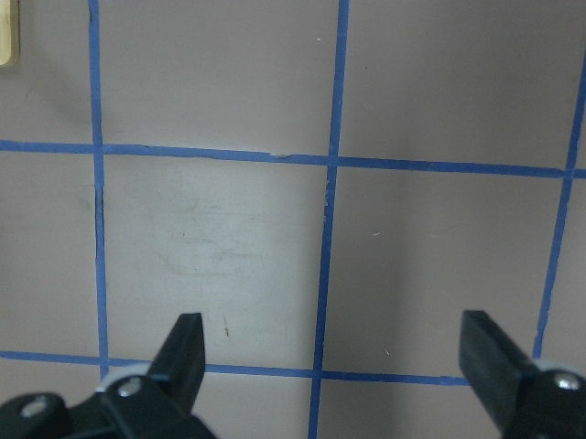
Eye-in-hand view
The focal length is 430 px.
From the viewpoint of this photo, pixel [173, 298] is 46.2 cm away.
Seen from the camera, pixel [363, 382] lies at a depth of 47.8 cm.
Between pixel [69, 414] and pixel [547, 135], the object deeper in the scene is pixel [547, 135].
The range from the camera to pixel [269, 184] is 43.7 cm.
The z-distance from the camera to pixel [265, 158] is 43.2 cm.
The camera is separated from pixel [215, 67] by 41.7 cm.
